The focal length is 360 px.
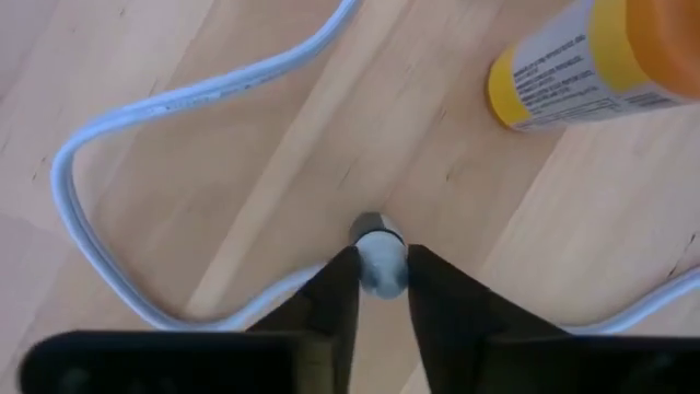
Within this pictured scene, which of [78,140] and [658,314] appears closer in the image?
[78,140]

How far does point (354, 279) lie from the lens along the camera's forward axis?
0.079 metres

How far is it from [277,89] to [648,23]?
0.358 ft

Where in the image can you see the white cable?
(131,115)

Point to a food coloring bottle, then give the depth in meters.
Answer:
[380, 263], 0.099 meters

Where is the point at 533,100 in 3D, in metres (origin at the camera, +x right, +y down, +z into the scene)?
(0.057, -0.032, 0.111)

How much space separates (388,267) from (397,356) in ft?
0.215

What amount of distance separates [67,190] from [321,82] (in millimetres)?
103

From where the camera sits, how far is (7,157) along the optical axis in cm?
13.1

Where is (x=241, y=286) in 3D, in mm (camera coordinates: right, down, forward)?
(-44, 33, 139)

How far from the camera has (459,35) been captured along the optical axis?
0.137 metres

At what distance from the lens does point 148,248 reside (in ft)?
0.447

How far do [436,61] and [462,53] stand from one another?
0.011m

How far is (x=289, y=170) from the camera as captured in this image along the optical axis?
13.7cm

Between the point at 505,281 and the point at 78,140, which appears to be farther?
the point at 505,281

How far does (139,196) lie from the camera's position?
135 millimetres

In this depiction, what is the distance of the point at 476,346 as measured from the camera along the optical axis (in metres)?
0.061

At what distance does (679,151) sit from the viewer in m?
0.145
